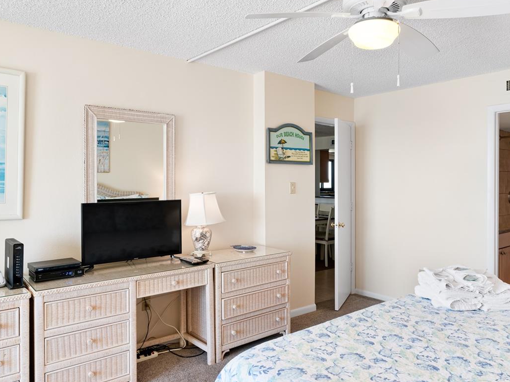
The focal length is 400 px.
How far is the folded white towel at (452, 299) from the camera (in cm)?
232.0
